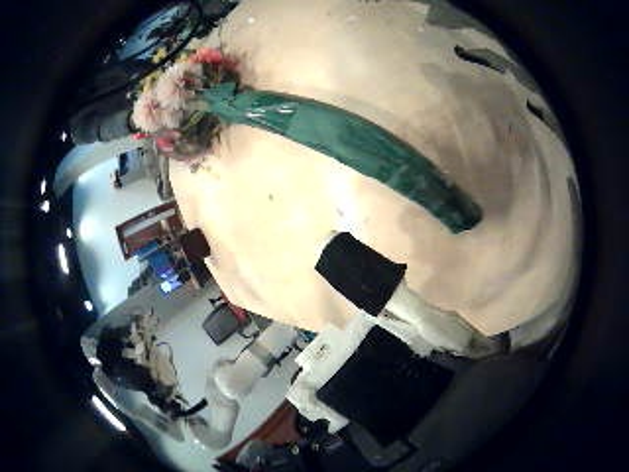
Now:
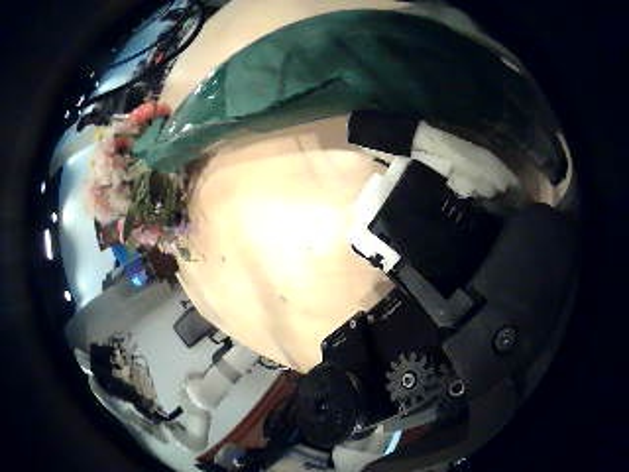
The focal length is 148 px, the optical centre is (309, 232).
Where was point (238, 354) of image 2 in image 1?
[272, 336]
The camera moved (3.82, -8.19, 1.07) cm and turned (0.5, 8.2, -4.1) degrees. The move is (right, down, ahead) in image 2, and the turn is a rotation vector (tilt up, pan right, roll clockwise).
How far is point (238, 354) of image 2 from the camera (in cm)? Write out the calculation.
In image 1: (272, 336)
Lens distortion: too large to triangulate
Depth ≈ 36.8 cm
